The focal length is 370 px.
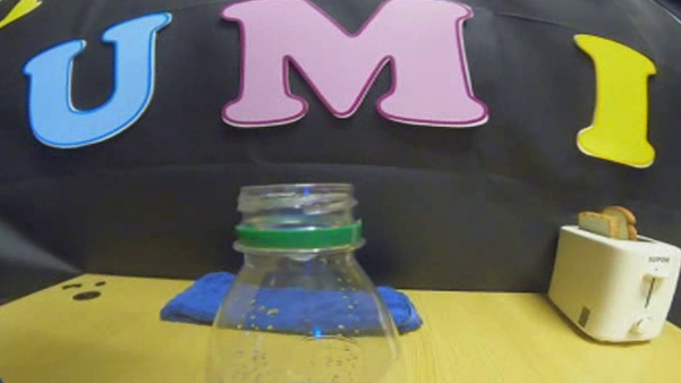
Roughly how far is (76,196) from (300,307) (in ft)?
2.51

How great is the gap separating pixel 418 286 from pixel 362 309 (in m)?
0.60

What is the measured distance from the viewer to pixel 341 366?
0.284 feet

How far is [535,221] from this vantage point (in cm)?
63.7

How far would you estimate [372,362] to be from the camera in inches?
3.59

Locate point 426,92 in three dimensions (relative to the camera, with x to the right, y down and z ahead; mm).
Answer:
(148, -203, 623)

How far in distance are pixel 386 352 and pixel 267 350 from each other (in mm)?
34

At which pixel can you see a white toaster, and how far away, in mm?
(613, 283), 416 mm

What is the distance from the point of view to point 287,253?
9.2cm

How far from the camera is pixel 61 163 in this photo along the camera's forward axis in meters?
0.63

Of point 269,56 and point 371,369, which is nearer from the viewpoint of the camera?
point 371,369

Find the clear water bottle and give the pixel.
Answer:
(305,357)

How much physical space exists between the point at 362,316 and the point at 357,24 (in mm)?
650

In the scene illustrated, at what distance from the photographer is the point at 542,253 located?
0.64 meters

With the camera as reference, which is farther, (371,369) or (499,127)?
(499,127)

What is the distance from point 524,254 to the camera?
0.65 metres

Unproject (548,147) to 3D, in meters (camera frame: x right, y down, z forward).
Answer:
(0.380, -0.121, 0.619)

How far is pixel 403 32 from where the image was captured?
24.03 inches
